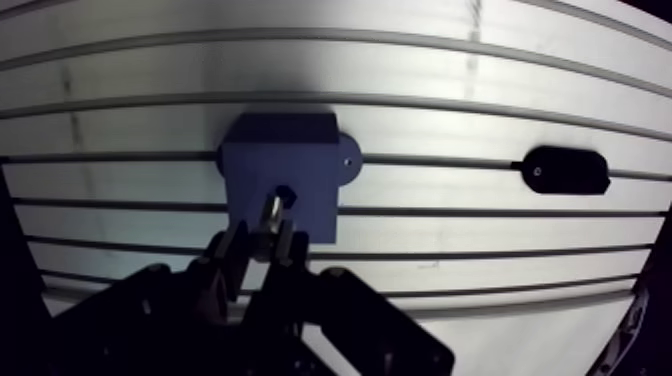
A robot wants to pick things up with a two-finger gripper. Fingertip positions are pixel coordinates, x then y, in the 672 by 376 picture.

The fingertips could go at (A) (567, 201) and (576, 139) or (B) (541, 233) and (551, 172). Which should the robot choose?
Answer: A

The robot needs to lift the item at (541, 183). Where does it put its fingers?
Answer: [[563, 198], [571, 143]]

